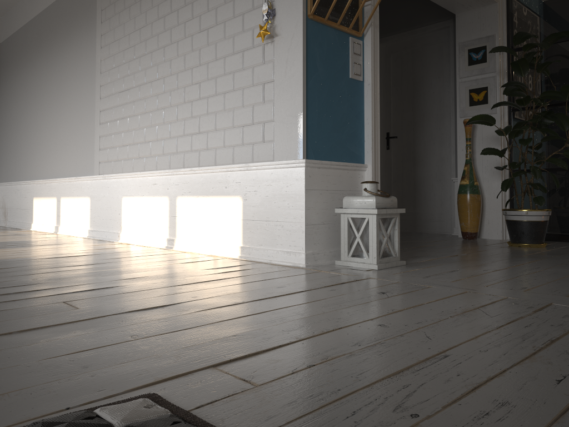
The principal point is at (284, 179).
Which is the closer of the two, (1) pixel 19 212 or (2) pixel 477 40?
(2) pixel 477 40

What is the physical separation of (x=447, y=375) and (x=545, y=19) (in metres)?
4.40

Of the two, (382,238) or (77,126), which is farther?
(77,126)

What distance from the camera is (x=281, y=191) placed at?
287 cm

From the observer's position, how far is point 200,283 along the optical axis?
2205 millimetres

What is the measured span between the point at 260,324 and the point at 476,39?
421 cm

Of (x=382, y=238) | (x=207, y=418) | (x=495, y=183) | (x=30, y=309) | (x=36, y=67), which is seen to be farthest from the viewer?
(x=36, y=67)

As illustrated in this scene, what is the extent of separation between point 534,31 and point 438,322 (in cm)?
398

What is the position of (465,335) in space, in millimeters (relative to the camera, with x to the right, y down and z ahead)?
(501, 429, 1357)

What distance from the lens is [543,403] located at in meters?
0.90

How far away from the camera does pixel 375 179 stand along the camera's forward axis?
316cm

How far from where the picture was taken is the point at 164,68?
3793mm

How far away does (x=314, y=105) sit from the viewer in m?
2.82

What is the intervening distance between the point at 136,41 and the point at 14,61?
3.47 metres

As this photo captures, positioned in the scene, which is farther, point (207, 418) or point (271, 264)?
point (271, 264)

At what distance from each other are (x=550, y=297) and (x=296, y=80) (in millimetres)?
1648

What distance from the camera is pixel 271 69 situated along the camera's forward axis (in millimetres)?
2920

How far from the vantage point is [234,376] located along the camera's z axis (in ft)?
3.45

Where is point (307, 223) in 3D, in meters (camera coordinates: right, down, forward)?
(0.13, 0.24, 2.74)

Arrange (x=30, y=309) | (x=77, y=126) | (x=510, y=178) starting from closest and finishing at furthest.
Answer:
(x=30, y=309), (x=510, y=178), (x=77, y=126)

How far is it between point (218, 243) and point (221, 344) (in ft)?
6.69

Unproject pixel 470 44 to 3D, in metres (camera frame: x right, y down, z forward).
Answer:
(1.82, -1.32, 4.80)

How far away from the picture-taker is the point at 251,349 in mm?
1220
